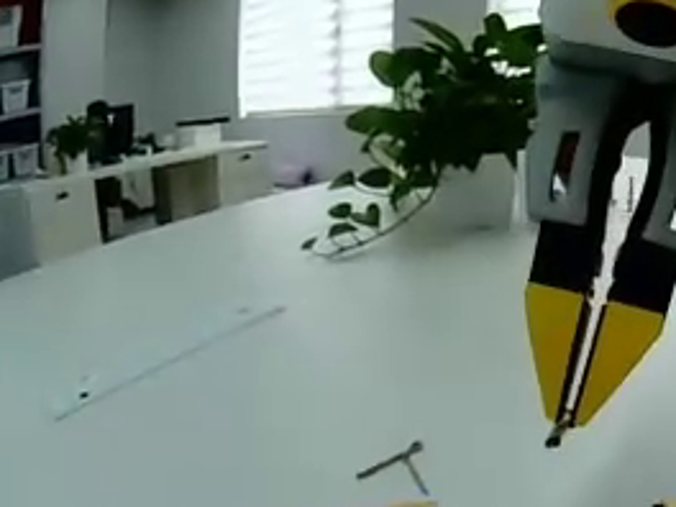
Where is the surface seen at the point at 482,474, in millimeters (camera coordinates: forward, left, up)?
(305, -82, -137)

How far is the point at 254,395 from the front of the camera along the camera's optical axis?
1.435 feet

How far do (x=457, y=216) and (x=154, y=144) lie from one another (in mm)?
3331

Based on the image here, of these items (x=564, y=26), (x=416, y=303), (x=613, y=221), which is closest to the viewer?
(x=564, y=26)

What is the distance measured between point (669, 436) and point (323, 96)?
3.46 m

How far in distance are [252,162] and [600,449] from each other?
3.21 m

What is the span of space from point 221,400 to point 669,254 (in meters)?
0.37

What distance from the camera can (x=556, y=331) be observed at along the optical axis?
0.16 m

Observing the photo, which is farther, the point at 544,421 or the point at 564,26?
the point at 544,421

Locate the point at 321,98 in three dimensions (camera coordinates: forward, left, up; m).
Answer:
(3.563, 0.155, 1.025)

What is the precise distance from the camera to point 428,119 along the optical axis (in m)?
0.80

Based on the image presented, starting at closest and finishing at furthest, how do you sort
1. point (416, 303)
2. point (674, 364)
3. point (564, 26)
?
point (564, 26)
point (674, 364)
point (416, 303)

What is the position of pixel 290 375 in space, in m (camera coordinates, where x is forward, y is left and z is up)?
(0.465, 0.045, -0.103)

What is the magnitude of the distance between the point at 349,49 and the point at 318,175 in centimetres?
85.0

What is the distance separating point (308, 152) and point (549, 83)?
3576 millimetres

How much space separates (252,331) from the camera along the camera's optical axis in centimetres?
56.4

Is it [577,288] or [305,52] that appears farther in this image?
[305,52]

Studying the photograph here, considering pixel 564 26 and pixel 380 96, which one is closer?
pixel 564 26

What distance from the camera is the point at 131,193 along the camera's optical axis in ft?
14.69

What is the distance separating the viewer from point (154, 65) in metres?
5.25

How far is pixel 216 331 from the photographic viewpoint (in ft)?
1.88

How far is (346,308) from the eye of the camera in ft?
1.97

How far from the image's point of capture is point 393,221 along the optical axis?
93.4 centimetres
